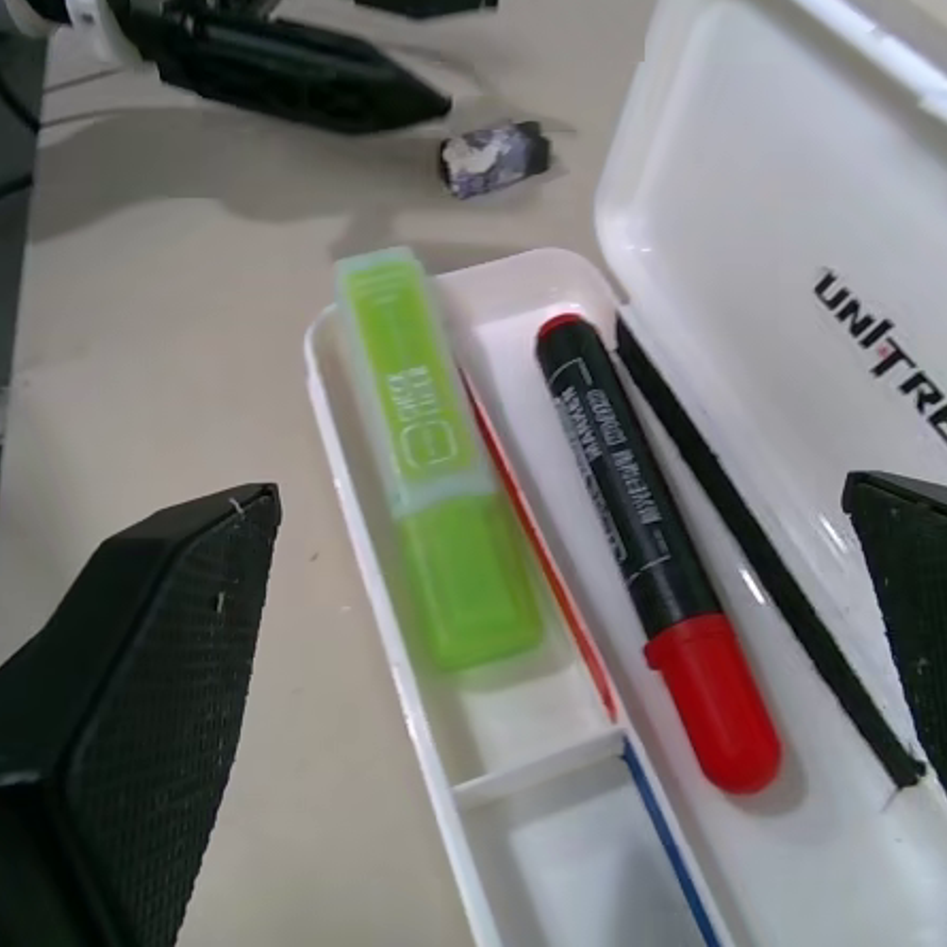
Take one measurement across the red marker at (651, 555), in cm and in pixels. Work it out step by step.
Actual size ≈ 1.7 cm
Edges: (622, 569), (690, 538)
Size in pixels = √((690 − 622)² + (569 − 538)²) = 75 px
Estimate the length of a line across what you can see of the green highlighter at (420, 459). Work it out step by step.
Actual size ≈ 2.5 cm
Edges: (382, 470), (481, 444)
Size in pixels = √((481 − 382)² + (470 − 444)²) = 102 px
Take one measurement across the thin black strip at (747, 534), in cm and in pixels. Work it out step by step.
Actual size ≈ 13.0 cm
Edges: (619, 343), (914, 783)
Size in pixels = √((914 − 619)² + (783 − 343)²) = 530 px
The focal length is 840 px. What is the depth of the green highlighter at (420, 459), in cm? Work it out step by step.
Depth = focal length × actual size ÷ size in pixels = 840 × 2.5 ÷ 102 = 20.6 cm
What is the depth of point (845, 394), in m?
0.187
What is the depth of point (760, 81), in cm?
19.7
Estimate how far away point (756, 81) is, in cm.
19.7
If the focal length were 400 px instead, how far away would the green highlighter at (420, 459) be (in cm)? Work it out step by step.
Depth = focal length × actual size ÷ size in pixels = 400 × 2.5 ÷ 102 = 9.8 cm
